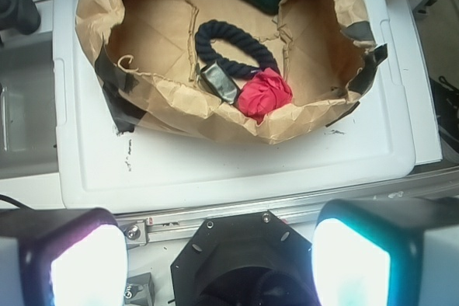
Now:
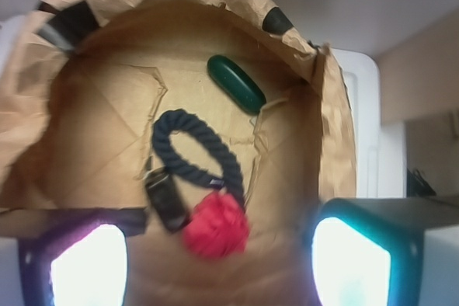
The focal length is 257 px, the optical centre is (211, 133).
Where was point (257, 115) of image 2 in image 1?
[277, 13]
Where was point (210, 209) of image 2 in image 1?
[256, 83]
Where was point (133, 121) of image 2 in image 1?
[178, 39]
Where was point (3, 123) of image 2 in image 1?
[92, 19]
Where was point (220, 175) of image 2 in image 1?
[257, 66]
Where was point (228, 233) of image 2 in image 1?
[274, 93]
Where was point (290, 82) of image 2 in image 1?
out of view
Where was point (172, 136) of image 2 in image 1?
[211, 43]
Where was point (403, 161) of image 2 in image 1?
[414, 29]
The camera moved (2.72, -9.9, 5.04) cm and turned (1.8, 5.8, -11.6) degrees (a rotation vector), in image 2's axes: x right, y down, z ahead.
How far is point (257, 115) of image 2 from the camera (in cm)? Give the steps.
Same point in image 1: (277, 13)
Lens distortion: small
With the camera's turn undone = (277, 13) rotated by (-1.8, -5.8, 11.6) degrees = (270, 38)
Shift in y = 38 − 115 = -77 px
Pixels from centre = 38 − 133 = -95 px
Depth = (focal length × move down − pixels from centre × move ahead) / shift = (257 × (-9.9) − (-95) × 5.04) / (-77) = (-2544.3 − (-478.8)) / (-77) = -2065.5 / (-77) = 26.8 cm
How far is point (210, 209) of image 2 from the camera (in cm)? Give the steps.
Same point in image 1: (256, 83)
Lens distortion: small
With the camera's turn undone = (256, 83) rotated by (-1.8, -5.8, 11.6) degrees = (238, 99)
Shift in y = 99 − 209 = -110 px
Pixels from centre = 99 − 133 = -34 px
Depth = (focal length × move down − pixels from centre × move ahead) / shift = (257 × (-9.9) − (-34) × 5.04) / (-110) = (-2544.3 − (-171.36)) / (-110) = -2372.94 / (-110) = 21.6 cm
